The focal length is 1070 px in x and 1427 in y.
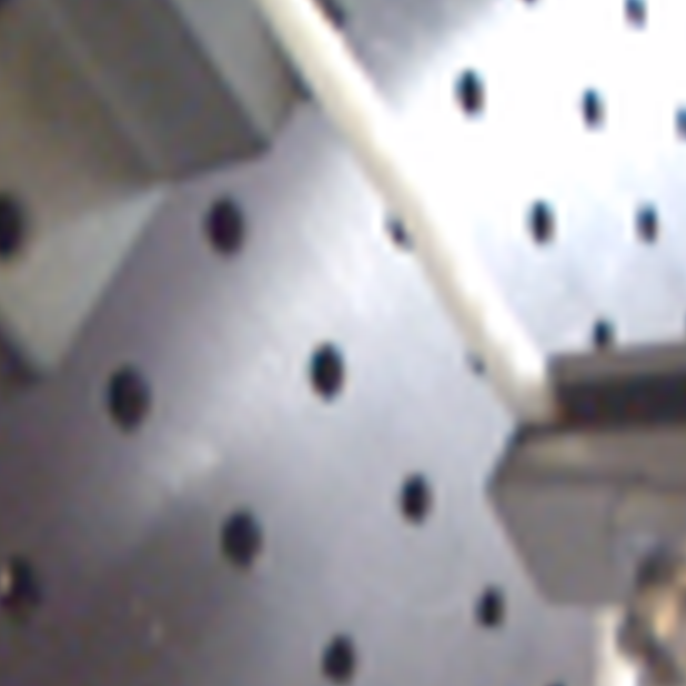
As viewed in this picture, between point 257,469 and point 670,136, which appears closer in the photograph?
point 257,469

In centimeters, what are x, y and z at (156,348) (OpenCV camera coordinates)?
(-2.6, 0.0, 14.9)

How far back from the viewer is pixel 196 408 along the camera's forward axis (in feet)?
0.503

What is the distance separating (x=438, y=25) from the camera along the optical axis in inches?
7.24

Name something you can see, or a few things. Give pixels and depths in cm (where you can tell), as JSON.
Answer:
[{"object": "fixture", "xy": [75, 95], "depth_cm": 13.6}, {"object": "cable", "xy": [378, 136]}]

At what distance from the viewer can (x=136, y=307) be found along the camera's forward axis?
14.7 cm

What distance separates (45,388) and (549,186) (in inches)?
4.16

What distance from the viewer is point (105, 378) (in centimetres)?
14.4

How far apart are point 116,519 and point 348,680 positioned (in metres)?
0.048

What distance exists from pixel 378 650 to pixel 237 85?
8.2 centimetres

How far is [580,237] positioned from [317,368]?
0.206ft

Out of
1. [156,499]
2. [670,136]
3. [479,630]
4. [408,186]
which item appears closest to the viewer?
[408,186]

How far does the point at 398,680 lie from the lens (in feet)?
0.581

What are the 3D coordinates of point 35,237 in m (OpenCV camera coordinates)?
(-0.040, -0.011, 0.133)

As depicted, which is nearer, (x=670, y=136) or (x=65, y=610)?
(x=65, y=610)

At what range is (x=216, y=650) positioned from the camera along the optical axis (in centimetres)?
15.5

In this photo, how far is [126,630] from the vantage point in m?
0.146

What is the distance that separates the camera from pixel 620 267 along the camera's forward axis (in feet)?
0.708
